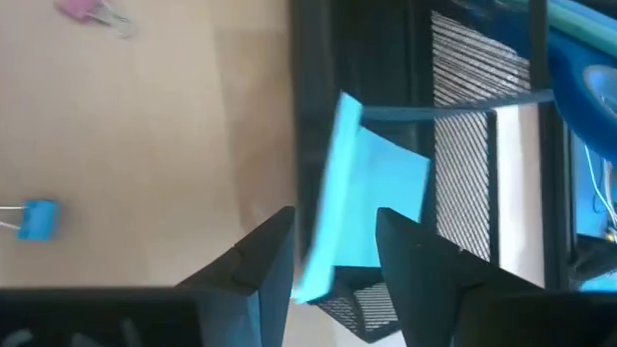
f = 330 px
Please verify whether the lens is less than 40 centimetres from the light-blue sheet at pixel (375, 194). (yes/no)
yes
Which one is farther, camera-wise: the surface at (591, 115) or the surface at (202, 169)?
The surface at (202, 169), I'd say.
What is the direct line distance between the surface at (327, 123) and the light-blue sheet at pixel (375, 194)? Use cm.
It comes to 6.7 centimetres.
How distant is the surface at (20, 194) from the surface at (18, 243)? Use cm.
1.9 centimetres or so.
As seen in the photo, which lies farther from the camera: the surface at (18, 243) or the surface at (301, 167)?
Farther: the surface at (301, 167)
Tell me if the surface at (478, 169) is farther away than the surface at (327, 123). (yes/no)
yes
